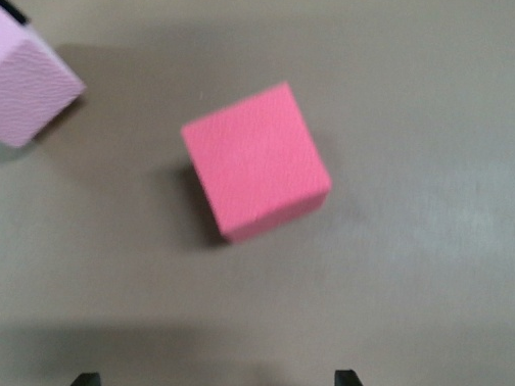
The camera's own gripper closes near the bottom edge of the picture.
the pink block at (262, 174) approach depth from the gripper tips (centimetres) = 4.2
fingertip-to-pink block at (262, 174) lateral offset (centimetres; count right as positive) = 1.9
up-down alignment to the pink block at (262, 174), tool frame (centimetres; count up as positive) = 8.4
